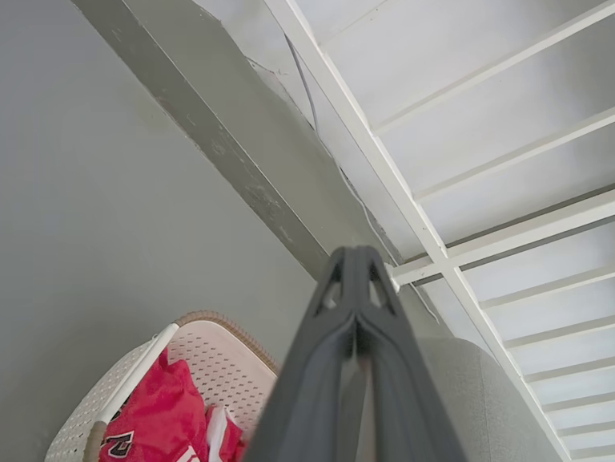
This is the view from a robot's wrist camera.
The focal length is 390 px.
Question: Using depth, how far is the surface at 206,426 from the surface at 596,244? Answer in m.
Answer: 1.089 metres

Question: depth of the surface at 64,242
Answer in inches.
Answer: 19.6 inches

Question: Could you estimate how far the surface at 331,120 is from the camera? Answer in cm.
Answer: 102.8 centimetres

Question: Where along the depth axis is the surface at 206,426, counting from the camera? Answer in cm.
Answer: 51.1 centimetres

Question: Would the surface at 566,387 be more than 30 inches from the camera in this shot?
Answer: Yes

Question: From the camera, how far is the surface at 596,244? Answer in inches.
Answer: 40.3 inches

